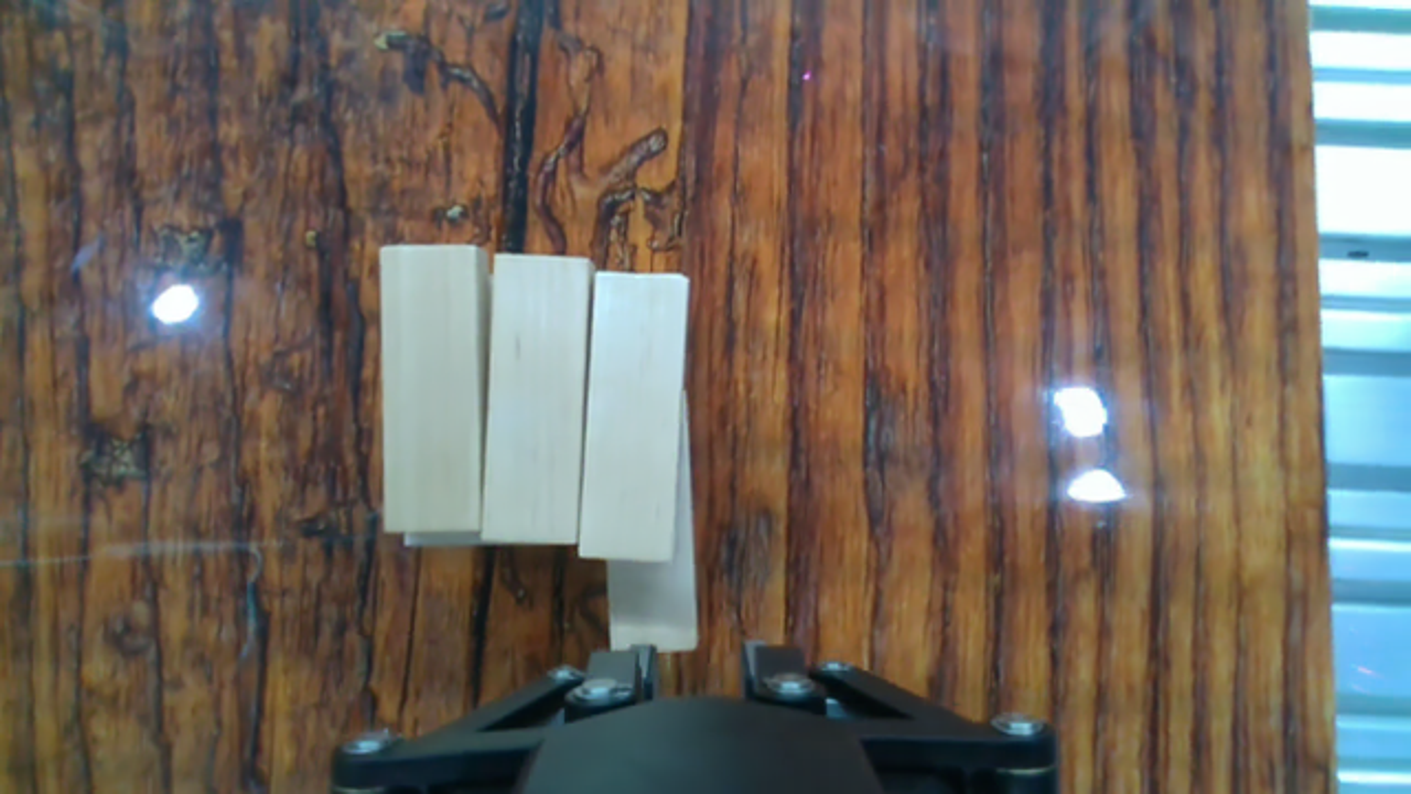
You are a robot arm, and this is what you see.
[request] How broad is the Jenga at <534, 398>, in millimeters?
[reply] I'd say 25 millimeters.
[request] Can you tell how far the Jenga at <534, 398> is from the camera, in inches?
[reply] Roughly 10.2 inches.
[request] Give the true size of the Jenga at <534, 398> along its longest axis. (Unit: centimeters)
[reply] My estimate is 7.4 centimeters.
